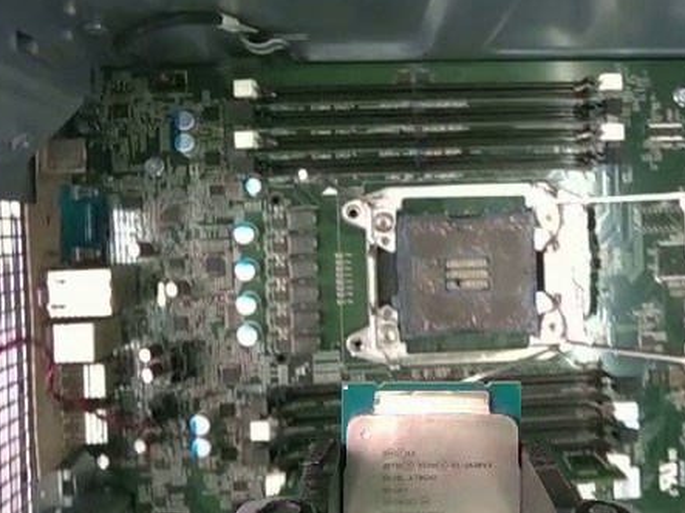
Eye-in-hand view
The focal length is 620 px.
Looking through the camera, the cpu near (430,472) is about 0.151 m away.
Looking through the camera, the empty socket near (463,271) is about 0.256 m away.
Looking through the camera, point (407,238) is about 0.256 m away.
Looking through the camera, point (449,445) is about 0.151 m away.
